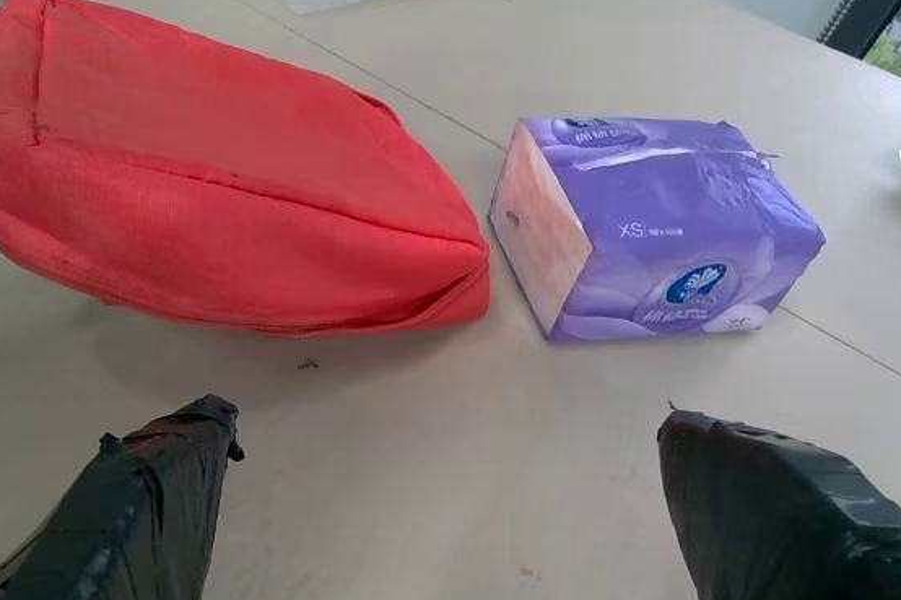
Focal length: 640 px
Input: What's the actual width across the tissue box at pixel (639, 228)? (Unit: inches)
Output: ~5.0 in
